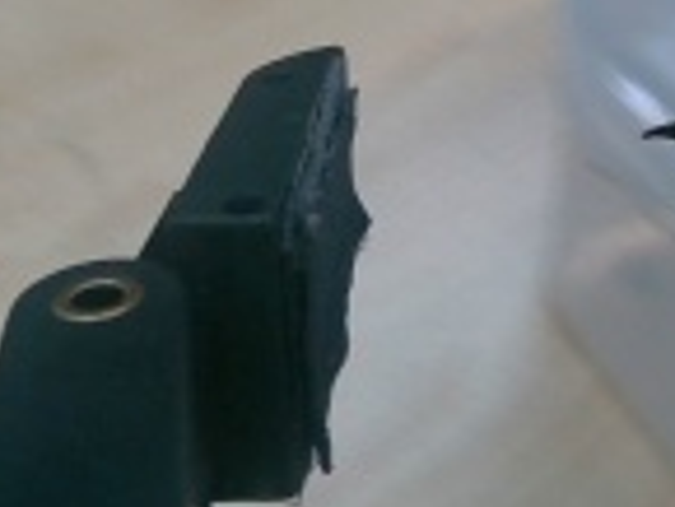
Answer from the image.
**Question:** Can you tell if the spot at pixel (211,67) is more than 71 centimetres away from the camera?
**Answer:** no

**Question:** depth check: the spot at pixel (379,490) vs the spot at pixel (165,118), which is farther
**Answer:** the spot at pixel (165,118)

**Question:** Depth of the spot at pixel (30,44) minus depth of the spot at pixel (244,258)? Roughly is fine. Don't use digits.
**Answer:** twenty-six centimetres

